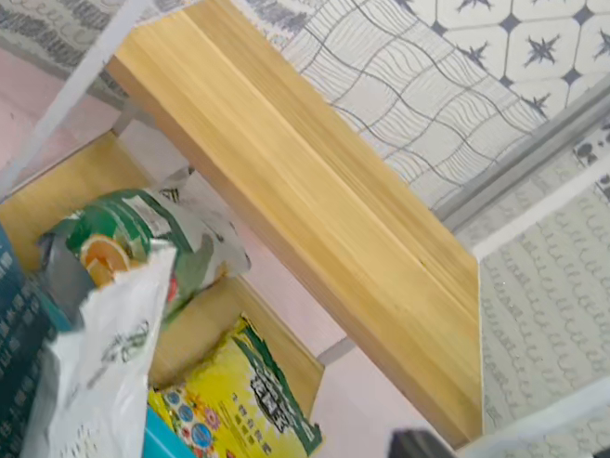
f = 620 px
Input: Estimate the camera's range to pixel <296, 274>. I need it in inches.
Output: I'd say 14.1 inches.
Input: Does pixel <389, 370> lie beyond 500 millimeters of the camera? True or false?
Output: False
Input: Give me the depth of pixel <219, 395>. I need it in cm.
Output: I'd estimate 47.3 centimeters.
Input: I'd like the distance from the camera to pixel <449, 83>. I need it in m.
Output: Maybe 0.816 meters.
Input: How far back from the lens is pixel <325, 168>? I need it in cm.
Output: Maybe 44.0 centimeters.
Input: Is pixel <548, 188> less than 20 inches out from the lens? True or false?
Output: False
